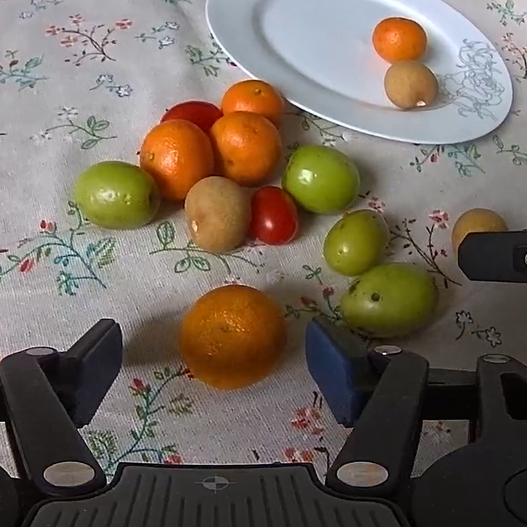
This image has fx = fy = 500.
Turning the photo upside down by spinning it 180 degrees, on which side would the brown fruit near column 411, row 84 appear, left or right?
left

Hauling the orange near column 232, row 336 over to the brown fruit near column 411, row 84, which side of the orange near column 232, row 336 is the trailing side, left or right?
left

